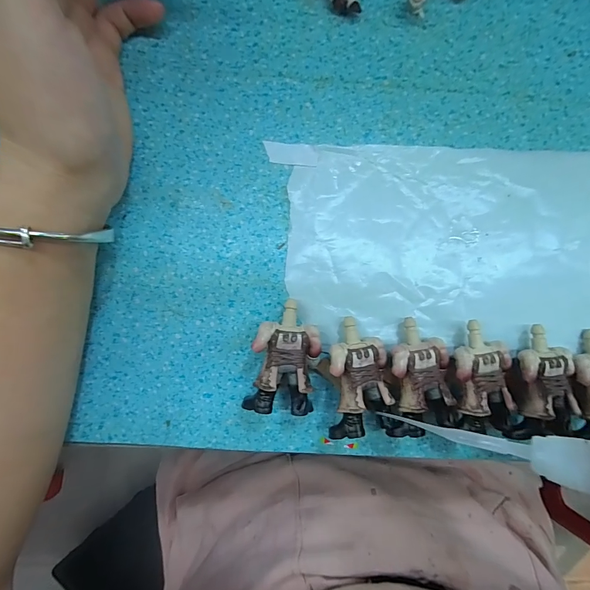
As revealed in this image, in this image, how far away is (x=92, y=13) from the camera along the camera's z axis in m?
0.170

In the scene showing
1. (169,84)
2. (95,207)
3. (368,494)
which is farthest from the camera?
(368,494)

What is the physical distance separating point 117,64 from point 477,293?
0.232 metres

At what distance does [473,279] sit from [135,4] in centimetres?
23.0

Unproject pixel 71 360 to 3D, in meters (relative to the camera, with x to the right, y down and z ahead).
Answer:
(-0.111, 0.033, 0.172)

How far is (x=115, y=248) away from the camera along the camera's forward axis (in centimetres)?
19.3

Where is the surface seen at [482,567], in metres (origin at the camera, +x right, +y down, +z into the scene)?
(0.146, 0.211, 0.268)

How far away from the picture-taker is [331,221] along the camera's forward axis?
194 millimetres

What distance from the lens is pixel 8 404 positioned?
147mm

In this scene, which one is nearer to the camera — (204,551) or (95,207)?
(95,207)

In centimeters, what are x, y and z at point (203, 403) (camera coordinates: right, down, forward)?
(-5.3, 6.2, 19.7)

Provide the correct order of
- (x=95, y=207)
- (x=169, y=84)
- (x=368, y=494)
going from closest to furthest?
(x=95, y=207) < (x=169, y=84) < (x=368, y=494)

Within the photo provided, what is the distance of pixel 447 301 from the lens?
199mm

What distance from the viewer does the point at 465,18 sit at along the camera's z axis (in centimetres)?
19.5

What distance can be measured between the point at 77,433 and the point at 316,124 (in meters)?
0.221

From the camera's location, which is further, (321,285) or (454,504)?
(454,504)

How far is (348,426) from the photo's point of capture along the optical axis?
177 millimetres

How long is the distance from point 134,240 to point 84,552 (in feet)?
3.302

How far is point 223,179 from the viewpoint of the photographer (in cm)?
19.4

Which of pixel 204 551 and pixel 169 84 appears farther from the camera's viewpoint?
pixel 204 551

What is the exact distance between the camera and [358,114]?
195 millimetres

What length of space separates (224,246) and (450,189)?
0.435 feet

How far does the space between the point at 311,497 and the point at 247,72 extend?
0.317m
